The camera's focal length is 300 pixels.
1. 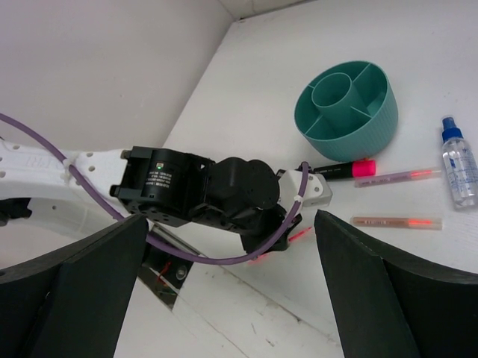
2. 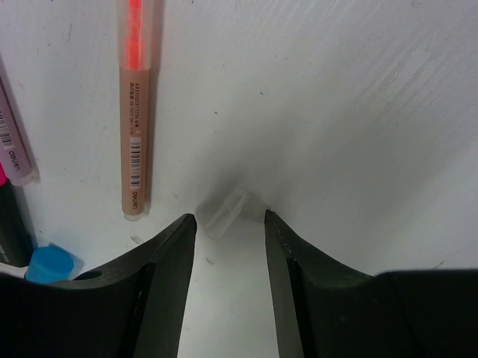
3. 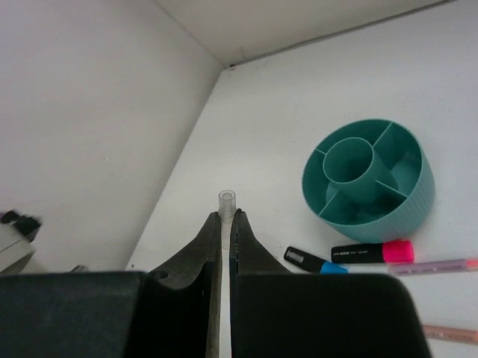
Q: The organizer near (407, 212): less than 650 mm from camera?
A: yes
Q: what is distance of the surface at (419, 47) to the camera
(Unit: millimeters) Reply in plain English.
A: 495 mm from the camera.
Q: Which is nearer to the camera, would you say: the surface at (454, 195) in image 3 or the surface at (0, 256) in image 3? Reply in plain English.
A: The surface at (0, 256) in image 3, by the look of it.
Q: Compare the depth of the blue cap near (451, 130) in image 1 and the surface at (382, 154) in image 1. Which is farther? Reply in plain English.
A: I think the surface at (382, 154) in image 1.
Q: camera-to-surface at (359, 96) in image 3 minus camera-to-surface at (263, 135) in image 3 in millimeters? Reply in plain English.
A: Something like -131 mm.
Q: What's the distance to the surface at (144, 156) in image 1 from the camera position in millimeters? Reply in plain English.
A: The camera is 322 mm from the surface at (144, 156) in image 1.
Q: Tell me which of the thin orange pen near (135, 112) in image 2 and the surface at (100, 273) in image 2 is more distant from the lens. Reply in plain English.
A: The more distant is the thin orange pen near (135, 112) in image 2.
